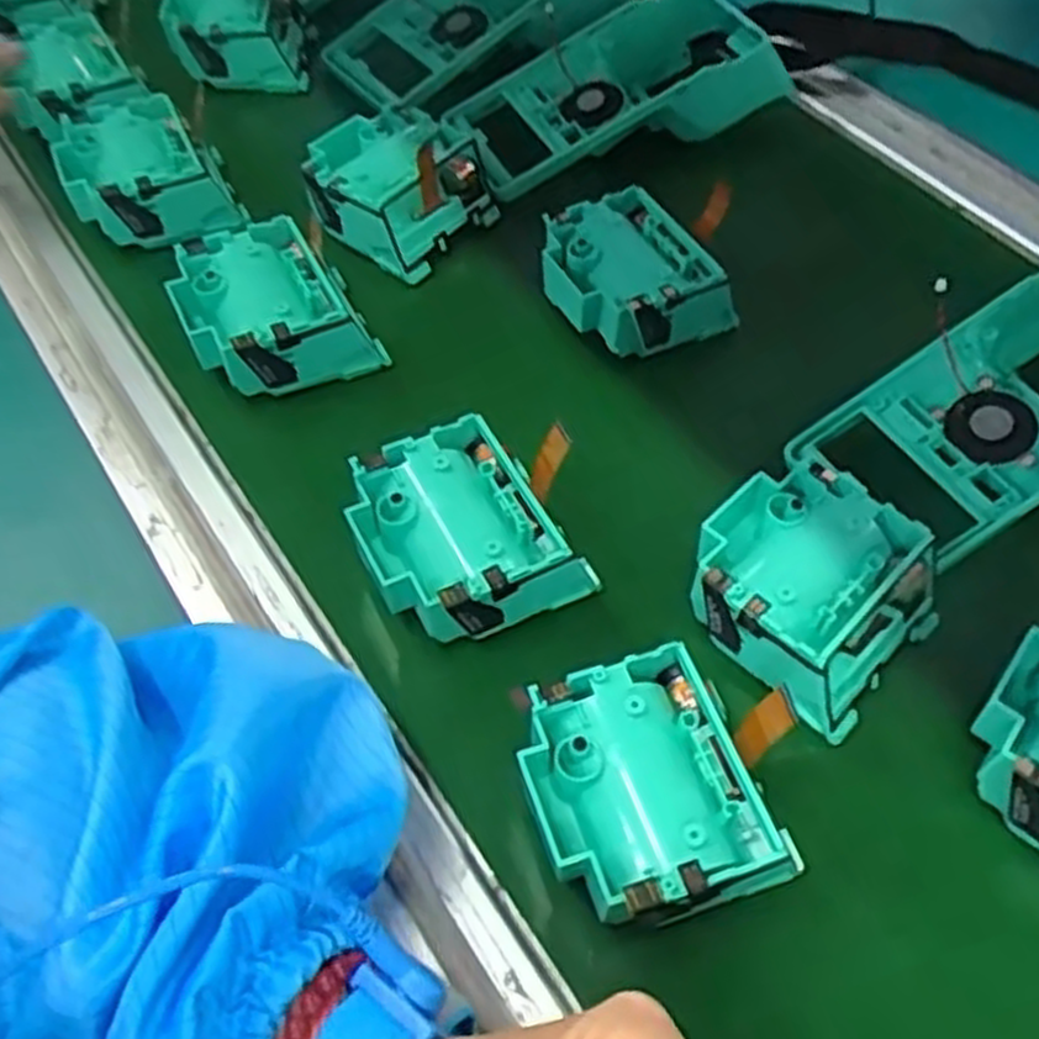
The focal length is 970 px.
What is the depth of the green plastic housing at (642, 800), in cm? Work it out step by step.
Endpoints: (602, 664), (692, 916)
True size ~ 8.4 cm
Size in the image = sqrt((692 - 602)**2 + (916 - 664)**2) = 268 px
Depth = focal length * true size / size in the image = 970 * 8.4 / 268 = 30.4 cm
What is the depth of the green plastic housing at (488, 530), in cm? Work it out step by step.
Endpoints: (429, 430), (509, 628)
True size ~ 8.0 cm
Size in the image = sqrt((509 - 429)**2 + (628 - 430)**2) = 214 px
Depth = focal length * true size / size in the image = 970 * 8.0 / 214 = 36.3 cm
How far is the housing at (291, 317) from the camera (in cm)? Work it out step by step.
Endpoints: (175, 246), (390, 365)
True size ~ 11.3 cm
Size in the image = sqrt((390 - 175)**2 + (365 - 246)**2) = 246 px
Depth = focal length * true size / size in the image = 970 * 11.3 / 246 = 44.6 cm
